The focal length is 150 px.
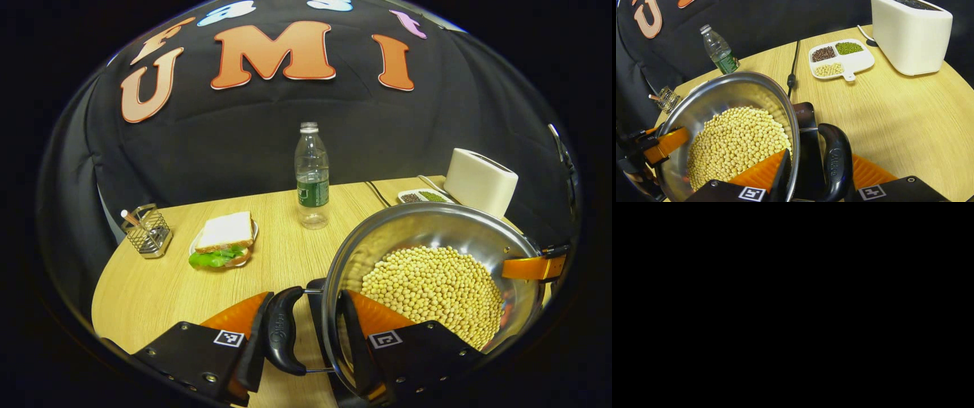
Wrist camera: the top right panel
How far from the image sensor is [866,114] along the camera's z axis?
0.254 m

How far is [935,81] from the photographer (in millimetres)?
224

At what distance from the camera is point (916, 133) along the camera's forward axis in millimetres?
190

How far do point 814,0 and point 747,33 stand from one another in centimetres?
31.0

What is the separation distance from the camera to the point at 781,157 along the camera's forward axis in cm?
12.3

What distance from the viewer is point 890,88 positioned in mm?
269

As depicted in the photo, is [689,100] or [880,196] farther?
[689,100]

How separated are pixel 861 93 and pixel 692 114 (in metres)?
0.322

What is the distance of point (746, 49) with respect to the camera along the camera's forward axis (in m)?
0.628

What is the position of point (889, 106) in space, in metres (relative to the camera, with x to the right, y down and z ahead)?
(0.175, 0.013, 0.247)

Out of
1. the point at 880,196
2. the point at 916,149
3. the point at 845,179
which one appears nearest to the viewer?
the point at 880,196

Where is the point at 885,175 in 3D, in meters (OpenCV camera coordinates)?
(0.060, 0.058, 0.080)

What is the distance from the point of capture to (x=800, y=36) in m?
0.587

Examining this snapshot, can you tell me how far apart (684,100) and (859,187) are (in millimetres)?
282

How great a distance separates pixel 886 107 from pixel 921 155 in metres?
0.123

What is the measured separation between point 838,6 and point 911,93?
46.6 cm

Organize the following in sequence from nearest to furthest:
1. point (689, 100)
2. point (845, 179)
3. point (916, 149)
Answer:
point (845, 179)
point (916, 149)
point (689, 100)

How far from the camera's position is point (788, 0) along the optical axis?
0.455 m

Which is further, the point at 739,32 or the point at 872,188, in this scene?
the point at 739,32

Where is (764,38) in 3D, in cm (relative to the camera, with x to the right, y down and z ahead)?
(-13.0, -29.5, 59.2)

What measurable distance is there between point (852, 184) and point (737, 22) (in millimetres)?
663

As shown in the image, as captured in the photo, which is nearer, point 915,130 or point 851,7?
point 915,130

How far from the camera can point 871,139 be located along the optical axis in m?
0.219
